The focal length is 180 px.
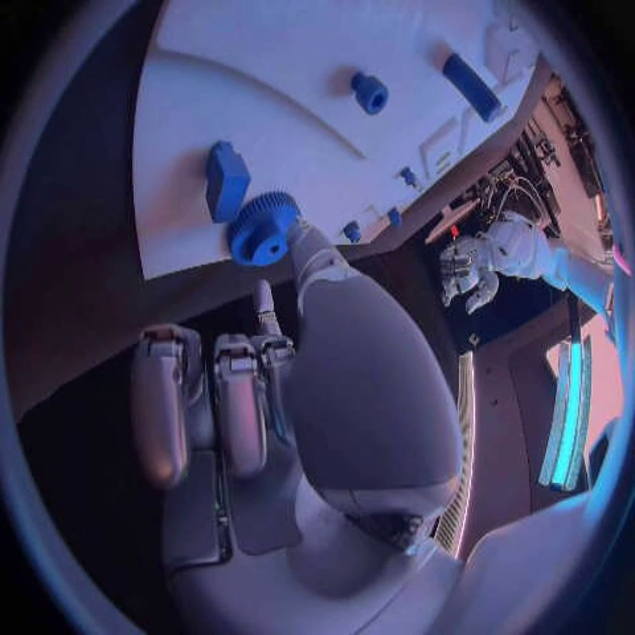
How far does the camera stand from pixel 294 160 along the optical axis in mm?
96

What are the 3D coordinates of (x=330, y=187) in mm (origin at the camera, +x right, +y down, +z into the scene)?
(15, -92, 139)

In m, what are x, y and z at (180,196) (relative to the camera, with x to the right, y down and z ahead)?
(-0.070, -0.052, 0.070)

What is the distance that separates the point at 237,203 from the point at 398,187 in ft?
0.739

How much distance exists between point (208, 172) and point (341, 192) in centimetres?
12.4

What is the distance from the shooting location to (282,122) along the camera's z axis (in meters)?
0.069

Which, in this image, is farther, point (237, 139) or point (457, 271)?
point (457, 271)

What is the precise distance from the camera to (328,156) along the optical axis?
4.19 inches

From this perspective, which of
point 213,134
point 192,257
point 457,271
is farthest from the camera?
point 457,271

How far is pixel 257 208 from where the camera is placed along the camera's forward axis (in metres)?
0.105

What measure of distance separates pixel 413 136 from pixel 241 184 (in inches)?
6.54

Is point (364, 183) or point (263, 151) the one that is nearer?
point (263, 151)

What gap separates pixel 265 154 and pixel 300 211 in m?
0.068

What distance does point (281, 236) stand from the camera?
12.1 centimetres

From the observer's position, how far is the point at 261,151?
0.255 ft

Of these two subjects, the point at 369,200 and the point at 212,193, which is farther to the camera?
the point at 369,200

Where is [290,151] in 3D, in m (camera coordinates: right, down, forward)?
(-0.014, -0.080, 0.088)

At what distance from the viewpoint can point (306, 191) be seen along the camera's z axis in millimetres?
129

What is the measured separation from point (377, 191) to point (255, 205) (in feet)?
0.505

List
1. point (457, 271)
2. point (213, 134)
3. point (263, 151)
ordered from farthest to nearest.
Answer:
1. point (457, 271)
2. point (263, 151)
3. point (213, 134)

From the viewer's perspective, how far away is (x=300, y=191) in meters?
0.125

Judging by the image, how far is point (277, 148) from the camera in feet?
0.269

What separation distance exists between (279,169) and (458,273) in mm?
320
